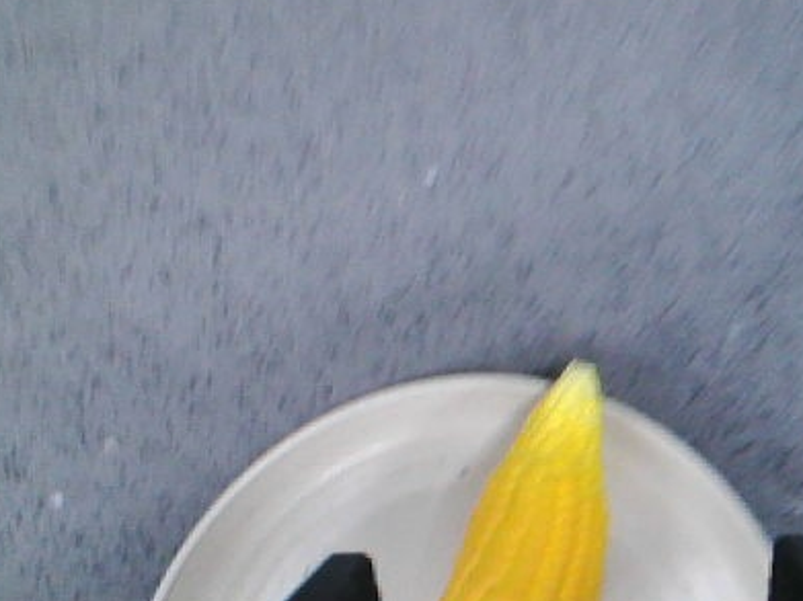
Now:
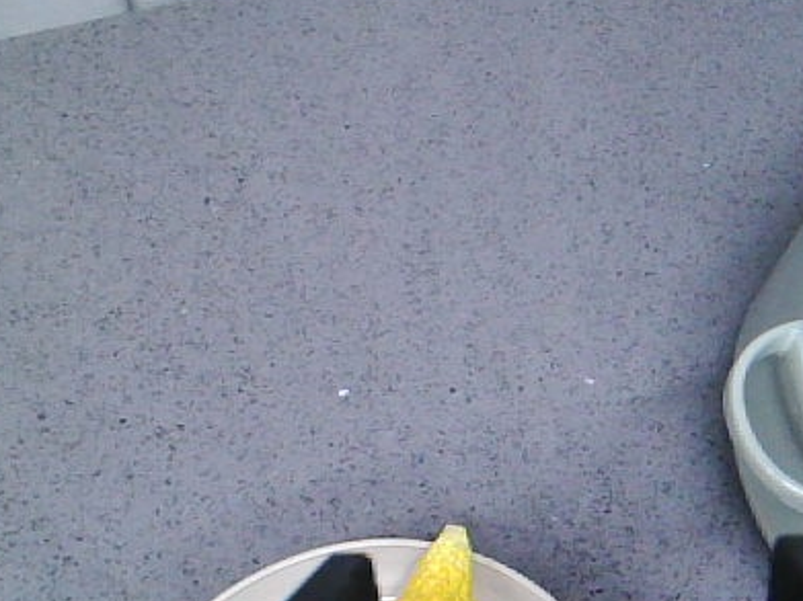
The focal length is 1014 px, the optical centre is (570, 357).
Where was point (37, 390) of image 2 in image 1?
[45, 154]
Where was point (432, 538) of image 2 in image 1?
[546, 374]
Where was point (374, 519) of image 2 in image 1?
[471, 346]
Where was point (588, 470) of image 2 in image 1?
[740, 291]
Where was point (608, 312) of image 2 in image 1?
[773, 78]
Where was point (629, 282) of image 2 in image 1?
[801, 36]
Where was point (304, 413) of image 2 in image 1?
[382, 203]
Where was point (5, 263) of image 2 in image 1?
out of view
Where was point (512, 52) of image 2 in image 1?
out of view
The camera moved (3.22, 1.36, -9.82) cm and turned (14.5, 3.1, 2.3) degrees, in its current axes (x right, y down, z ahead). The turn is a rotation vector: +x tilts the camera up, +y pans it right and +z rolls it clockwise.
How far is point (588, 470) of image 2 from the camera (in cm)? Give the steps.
Same point in image 1: (740, 291)
Lens distortion: small
Corrected for the turn = (740, 291) rotated by (-14.5, -3.1, -2.3) degrees = (688, 544)
Disparity in x = 688 − 588 = 100 px
Pixels from centre = 688 − 570 = 118 px
Depth = (focal length × move right − pixels from centre × move ahead) ÷ disparity = (1014 × 3.22 − 118 × (-9.82)) ÷ 100 = (3265.08 − (-1158.76)) ÷ 100 = 4423.84 ÷ 100 = 44.2 cm
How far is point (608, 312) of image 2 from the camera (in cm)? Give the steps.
Same point in image 1: (773, 78)
Lens distortion: small
Corrected for the turn = (773, 78) rotated by (-14.5, -3.1, -2.3) degrees = (704, 336)
Disparity in x = 704 − 608 = 96 px
Pixels from centre = 704 − 570 = 134 px
Depth = (focal length × move right − pixels from centre × move ahead) ÷ disparity = (1014 × 3.22 − 134 × (-9.82)) ÷ 96 = (3265.08 − (-1315.88)) ÷ 96 = 4580.96 ÷ 96 = 47.7 cm
